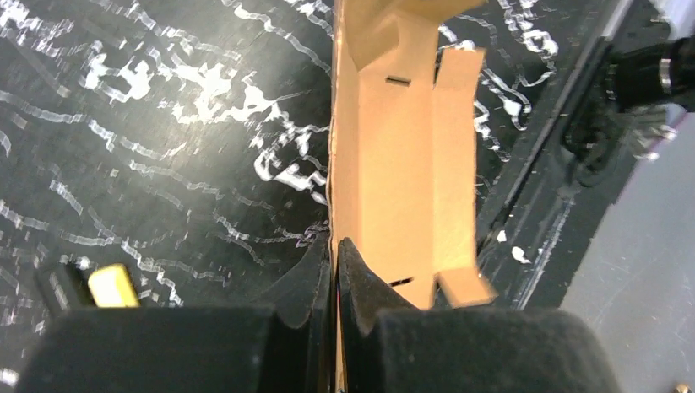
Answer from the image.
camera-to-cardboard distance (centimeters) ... 33.5
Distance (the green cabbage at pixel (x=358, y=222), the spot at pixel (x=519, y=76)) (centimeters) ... green cabbage not visible
